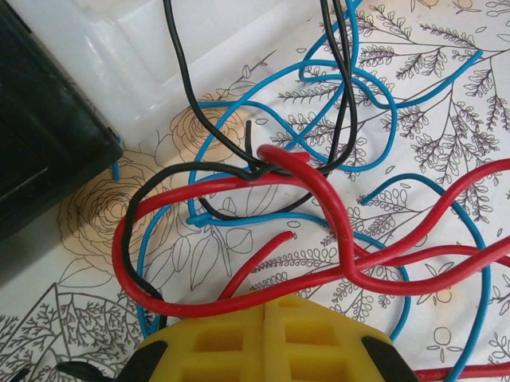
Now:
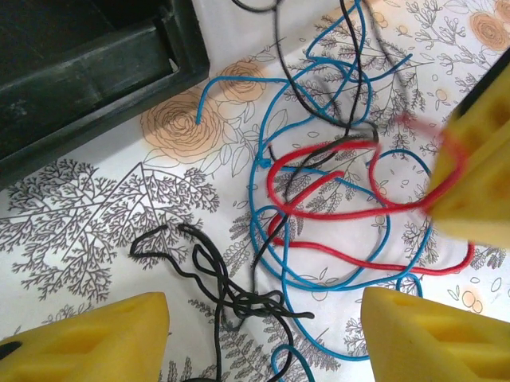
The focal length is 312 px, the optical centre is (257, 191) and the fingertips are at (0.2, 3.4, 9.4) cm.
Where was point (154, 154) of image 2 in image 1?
[76, 268]
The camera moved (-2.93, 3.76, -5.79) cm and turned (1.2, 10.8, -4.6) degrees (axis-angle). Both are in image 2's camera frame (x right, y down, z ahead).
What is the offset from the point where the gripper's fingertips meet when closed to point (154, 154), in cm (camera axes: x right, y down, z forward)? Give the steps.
Same point in image 1: (76, 268)
Lens distortion: small
With the camera's turn undone = (76, 268) rotated by (-1.2, -10.8, 4.6) degrees = (-22, 267)
Parallax in x = -22 - 154 = -176 px
Pixels from centre = -22 - 257 = -279 px
Depth = (focal length * move right - pixels from centre * move ahead) / parallax = (312 * (-2.93) - (-279) * (-5.79)) / (-176) = (-914.16 - 1615.41) / (-176) = -2529.57 / (-176) = 14.4 cm
Right of the camera = (x - centre x) * depth / focal length = (154 - 257) * 14.4 / 312 = -4.8 cm
Down from the camera = (y - centre y) * depth / focal length = (154 - 191) * 14.4 / 312 = -1.7 cm
Offset = (right, down, depth) - fingertips = (-4.8, -1.7, 14.4) - (0.2, 3.4, 9.4) = (-5.0, -5.1, 5.0) cm
Between the fingers? no
